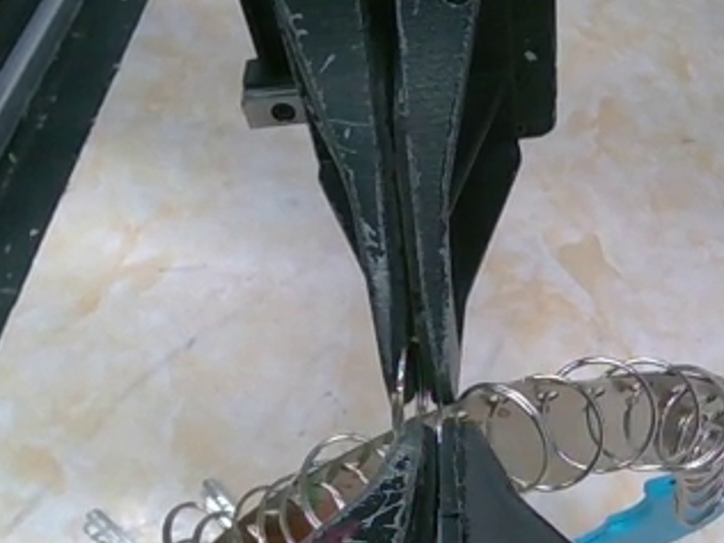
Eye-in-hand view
Q: Under 0.3 m from the camera, the spot at (425, 498)? Reply YES or NO.
A: YES
Q: Camera-wise, the spot at (507, 113) or the spot at (498, 438), which is closer?
A: the spot at (498, 438)
Q: Tell me the distance from the viewpoint to the spot at (640, 328). I need it in m.
A: 0.405 m
Q: Tell me the distance from the viewpoint to the spot at (198, 108). I need it in m.
A: 0.473 m
Q: How far from the spot at (640, 328) is the spot at (26, 408), in m?
A: 0.260 m
Q: What depth does the camera see the spot at (312, 452) at, in m?
A: 0.333 m
Q: Depth reading at the spot at (26, 408), in m?
A: 0.341 m
Q: How far off is the spot at (198, 108) from the spot at (498, 438), in m?
A: 0.342 m
